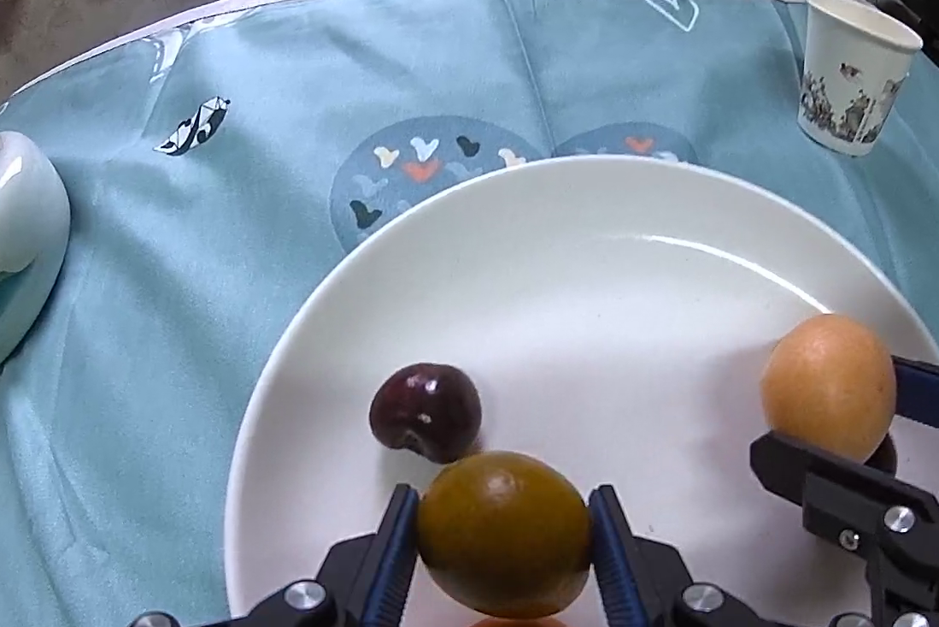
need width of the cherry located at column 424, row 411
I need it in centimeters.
about 3.2 cm
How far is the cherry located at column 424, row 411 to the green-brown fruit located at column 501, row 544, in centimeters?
about 5.5 cm
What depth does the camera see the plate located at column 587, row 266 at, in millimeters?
about 186 mm
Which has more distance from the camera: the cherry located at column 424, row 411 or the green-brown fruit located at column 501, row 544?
the cherry
